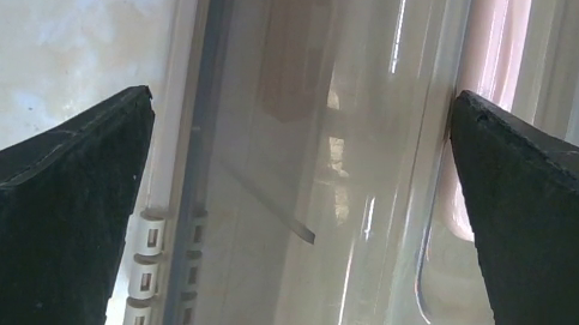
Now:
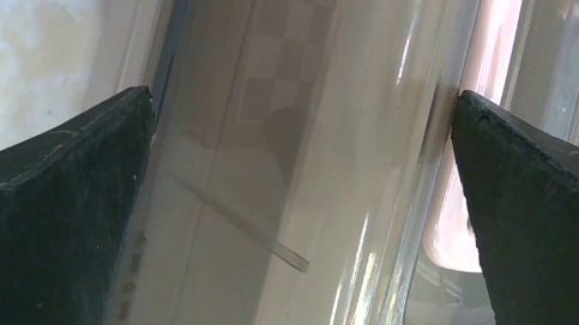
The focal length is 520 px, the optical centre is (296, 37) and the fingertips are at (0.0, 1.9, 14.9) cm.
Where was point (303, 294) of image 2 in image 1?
[317, 266]
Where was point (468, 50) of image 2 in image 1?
[465, 35]
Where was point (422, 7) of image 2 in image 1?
out of view
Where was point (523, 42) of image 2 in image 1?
[552, 8]
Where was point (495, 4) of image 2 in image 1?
out of view
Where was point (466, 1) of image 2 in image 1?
out of view
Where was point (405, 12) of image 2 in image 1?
out of view
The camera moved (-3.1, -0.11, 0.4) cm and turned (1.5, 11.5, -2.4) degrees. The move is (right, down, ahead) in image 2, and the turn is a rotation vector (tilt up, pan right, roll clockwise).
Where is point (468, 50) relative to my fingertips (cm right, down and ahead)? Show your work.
In image 1: (465, 35)
Lens distortion: small
With the camera's turn undone = (465, 35) rotated by (-1.5, -11.5, 2.4) degrees = (355, 53)
Disparity in x = 355 - 468 = -113 px
Pixels from centre = 355 - 296 = 59 px
Depth = (focal length * move right - pixels from centre * move ahead) / disparity = (520 * (-3.1) - 59 * 0.4) / (-113) = (-1612 - 23.6) / (-113) = -1635.6 / (-113) = 14.5 cm
Right of the camera = (x - centre x) * depth / focal length = (468 - 296) * 14.5 / 520 = 4.8 cm
Down from the camera = (y - centre y) * depth / focal length = (50 - 37) * 14.5 / 520 = 0.4 cm
Offset = (right, down, depth) - fingertips = (4.8, 0.4, 14.5) - (0.0, 1.9, 14.9) = (4.8, -1.5, -0.4) cm
If I closed now, would that point be between the fingertips? maybe
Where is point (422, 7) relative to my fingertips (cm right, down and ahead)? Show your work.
In image 1: out of view, so can't triangulate
Estimated depth ≈ 13.8 cm
Right of the camera = (x - centre x) * depth / focal length = (422 - 296) * 13.8 / 520 = 3.3 cm
Down from the camera = (y - centre y) * depth / focal length = (7 - 37) * 13.8 / 520 = -0.8 cm
Offset = (right, down, depth) - fingertips = (3.3, -0.8, 13.8) - (0.0, 1.9, 14.9) = (3.3, -2.7, -1.1) cm
If I closed now, would that point be between the fingertips? no
